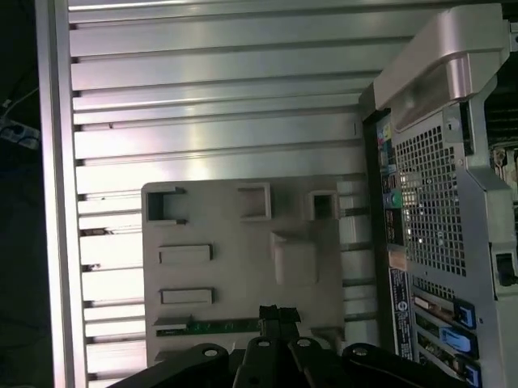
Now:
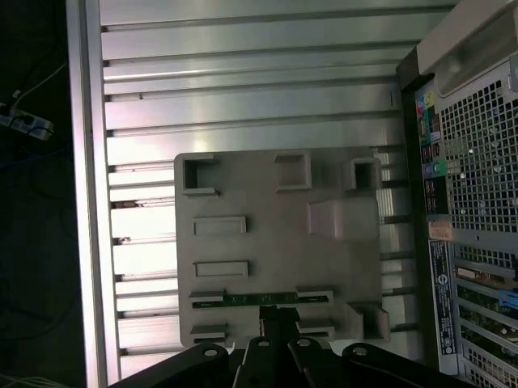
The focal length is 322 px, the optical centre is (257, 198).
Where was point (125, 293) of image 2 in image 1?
[93, 318]
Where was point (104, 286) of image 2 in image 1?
[73, 312]
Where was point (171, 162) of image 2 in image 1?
[140, 191]
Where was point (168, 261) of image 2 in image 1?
[136, 287]
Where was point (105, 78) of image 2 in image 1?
[75, 108]
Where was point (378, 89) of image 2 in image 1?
[342, 118]
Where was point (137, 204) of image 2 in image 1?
[106, 231]
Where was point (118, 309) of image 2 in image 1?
[87, 334]
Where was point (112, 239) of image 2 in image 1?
[82, 266]
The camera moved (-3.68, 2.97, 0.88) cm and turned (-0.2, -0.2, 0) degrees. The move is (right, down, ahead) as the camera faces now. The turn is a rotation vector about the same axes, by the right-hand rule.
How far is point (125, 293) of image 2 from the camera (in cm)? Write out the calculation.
In image 1: (93, 318)
Lens distortion: small
Corrected for the turn = (93, 318) rotated by (0.2, 0.2, 0) degrees = (95, 317)
Parallax in x = 95 - 125 = -30 px
Pixels from centre = 95 - 257 = -162 px
Depth = (focal length × move right - pixels from centre × move ahead) / parallax = (322 × (-3.68) - (-162) × 0.88) / (-30) = (-1184.96 - (-142.56)) / (-30) = -1042.4 / (-30) = 34.7 cm
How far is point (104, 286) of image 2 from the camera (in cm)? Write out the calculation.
In image 1: (73, 312)
Lens distortion: small
Corrected for the turn = (73, 312) rotated by (0.2, 0.2, 0) degrees = (75, 311)
Parallax in x = 75 - 104 = -29 px
Pixels from centre = 75 - 257 = -182 px
Depth = (focal length × move right - pixels from centre × move ahead) / parallax = (322 × (-3.68) - (-182) × 0.88) / (-29) = (-1184.96 - (-160.16)) / (-29) = -1024.8 / (-29) = 35.3 cm
